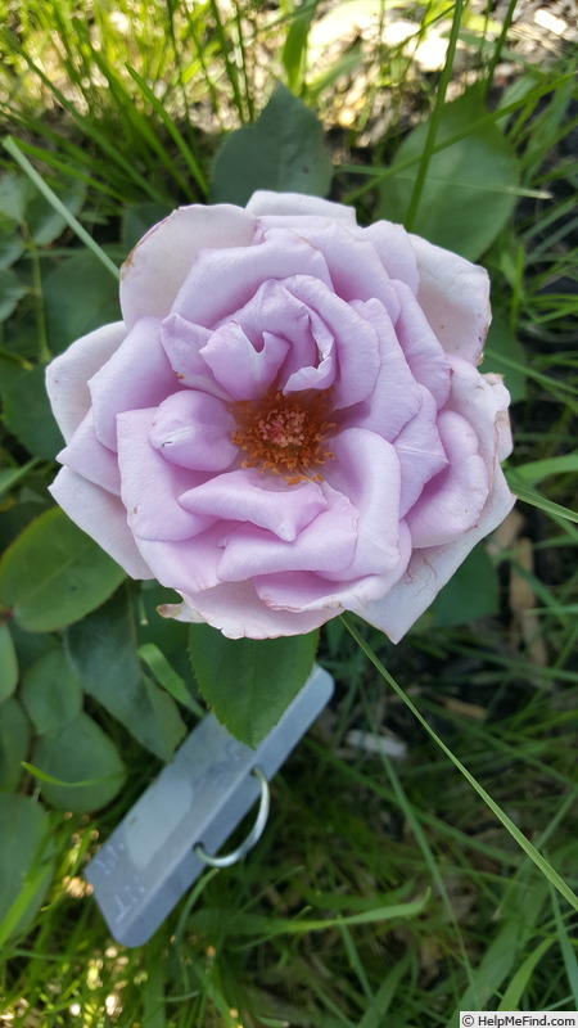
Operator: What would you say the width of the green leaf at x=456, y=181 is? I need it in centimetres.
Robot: Roughly 4.1 centimetres
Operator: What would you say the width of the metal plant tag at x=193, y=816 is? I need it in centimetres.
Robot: Roughly 2.9 centimetres
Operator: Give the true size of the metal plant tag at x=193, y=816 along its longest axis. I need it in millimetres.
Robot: Roughly 86 millimetres
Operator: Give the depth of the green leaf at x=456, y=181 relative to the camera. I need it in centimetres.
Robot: Roughly 28.6 centimetres
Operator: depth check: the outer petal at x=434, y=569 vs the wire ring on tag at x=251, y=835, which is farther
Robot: The wire ring on tag
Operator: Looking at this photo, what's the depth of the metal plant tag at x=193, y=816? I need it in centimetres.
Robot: Roughly 29.6 centimetres
